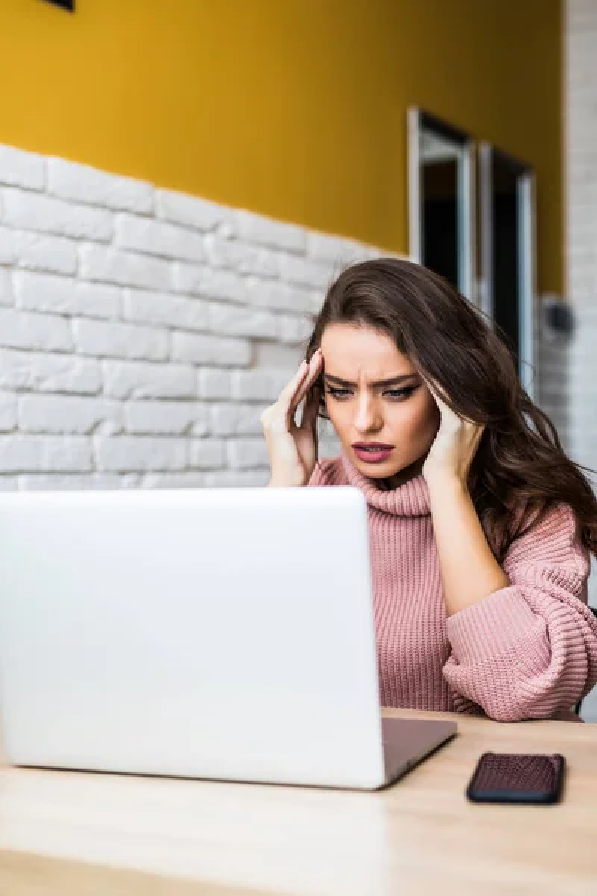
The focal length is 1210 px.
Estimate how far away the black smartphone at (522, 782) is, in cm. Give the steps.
Opposite edges: (470, 778), (564, 780)
Actual size parallel to the image plane ≈ 8.4 cm
Size in pixels = √((564 - 470)² + (780 - 778)²) = 94 px
Depth = focal length × actual size / size in pixels = 1210 × 8.4 / 94 = 108.1 cm
